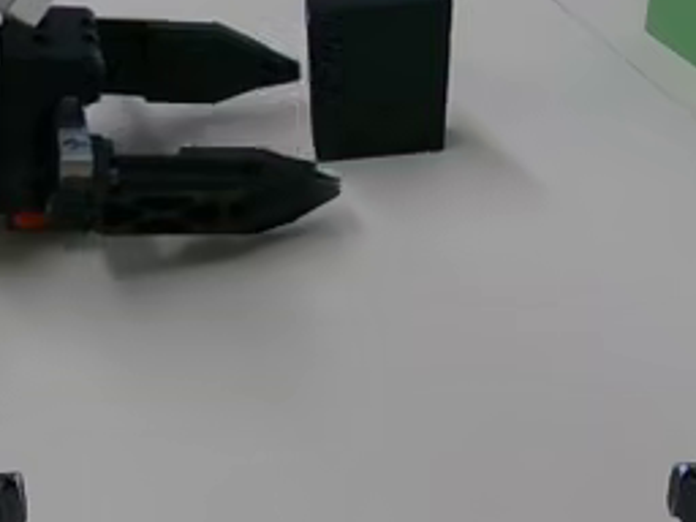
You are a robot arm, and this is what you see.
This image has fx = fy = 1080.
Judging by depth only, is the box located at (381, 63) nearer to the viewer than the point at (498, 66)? yes
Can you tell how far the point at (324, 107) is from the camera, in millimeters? Maybe 357 mm.
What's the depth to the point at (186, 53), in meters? Maybe 0.369 m.
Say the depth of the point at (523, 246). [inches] Its depth is about 13.1 in.
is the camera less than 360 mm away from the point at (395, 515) yes
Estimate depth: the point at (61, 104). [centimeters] It's 31.0 cm away.
